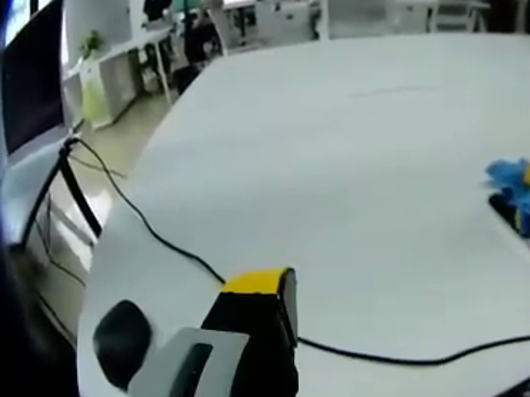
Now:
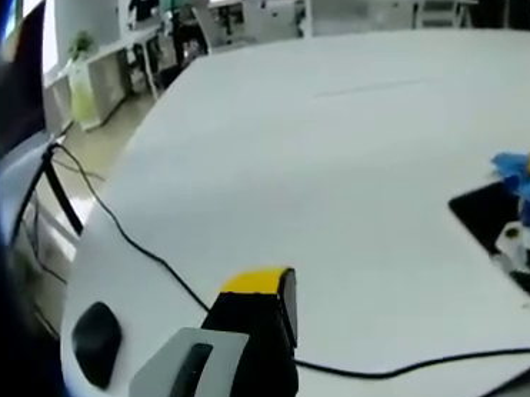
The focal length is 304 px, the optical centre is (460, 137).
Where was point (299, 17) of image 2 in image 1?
[314, 20]
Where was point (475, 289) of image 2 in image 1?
[515, 279]
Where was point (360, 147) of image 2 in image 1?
[394, 147]
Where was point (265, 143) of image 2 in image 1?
[296, 142]
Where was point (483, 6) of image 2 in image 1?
[495, 10]
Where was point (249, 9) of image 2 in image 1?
[262, 11]
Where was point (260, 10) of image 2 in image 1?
[275, 12]
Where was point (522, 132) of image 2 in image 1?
out of view
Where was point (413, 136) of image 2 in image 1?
[444, 136]
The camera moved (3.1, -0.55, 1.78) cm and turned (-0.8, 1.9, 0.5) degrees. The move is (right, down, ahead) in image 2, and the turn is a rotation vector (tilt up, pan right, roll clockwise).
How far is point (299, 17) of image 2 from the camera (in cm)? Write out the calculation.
Match in image 1: (314, 20)
Lens distortion: too large to triangulate
Estimated depth ≈ 231.6 cm
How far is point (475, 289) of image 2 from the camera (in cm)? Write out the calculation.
Match in image 1: (515, 279)
Lens distortion: too large to triangulate
Estimated depth ≈ 24.6 cm
